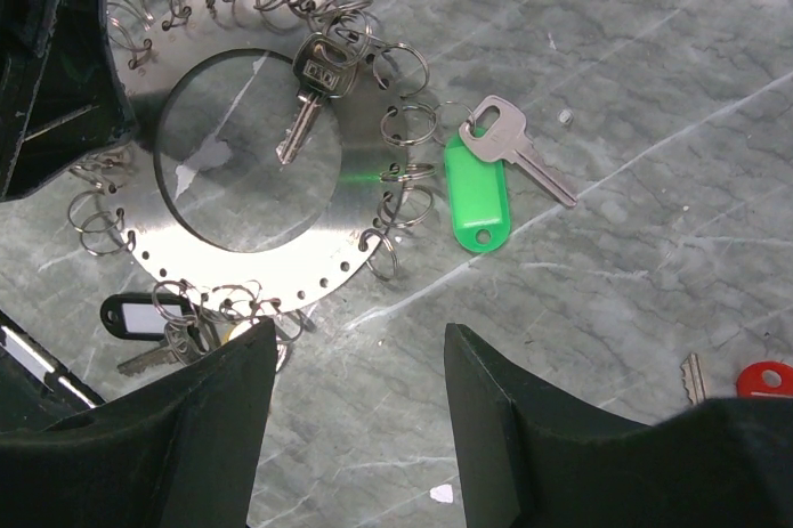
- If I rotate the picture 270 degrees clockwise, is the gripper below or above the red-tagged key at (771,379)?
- below
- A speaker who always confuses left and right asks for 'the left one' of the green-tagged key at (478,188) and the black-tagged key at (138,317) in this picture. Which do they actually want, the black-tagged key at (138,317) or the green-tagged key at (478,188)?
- the green-tagged key
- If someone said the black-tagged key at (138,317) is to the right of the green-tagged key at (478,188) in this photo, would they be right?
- no
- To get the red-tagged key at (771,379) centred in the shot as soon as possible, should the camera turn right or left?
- right
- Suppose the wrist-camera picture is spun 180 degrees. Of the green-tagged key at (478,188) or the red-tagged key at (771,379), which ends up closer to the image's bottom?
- the green-tagged key
